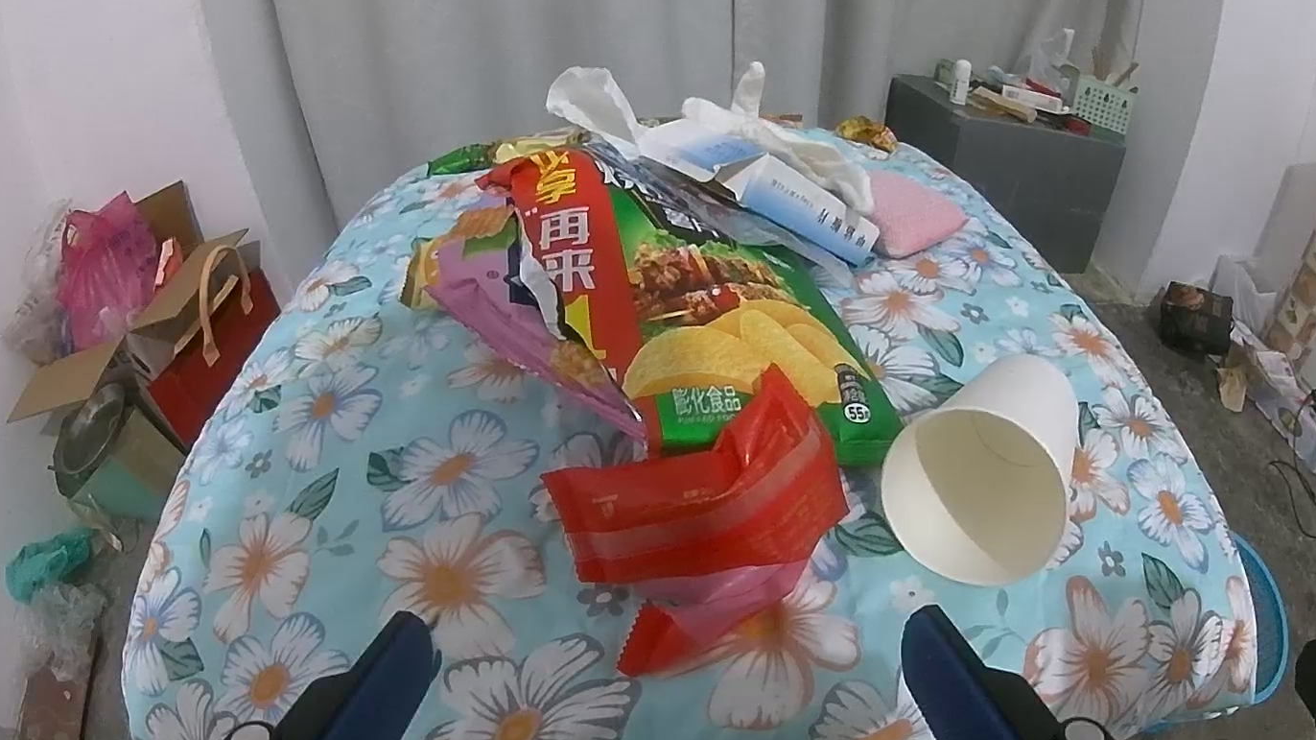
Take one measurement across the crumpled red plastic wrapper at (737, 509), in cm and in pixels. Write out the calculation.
Physical size: about 10.1 cm
Endpoints: (585, 583), (836, 462)
Size in the image = sqrt((836 - 585)^2 + (583 - 462)^2) = 279 px
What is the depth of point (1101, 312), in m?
1.17
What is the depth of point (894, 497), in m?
0.22
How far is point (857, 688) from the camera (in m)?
0.18
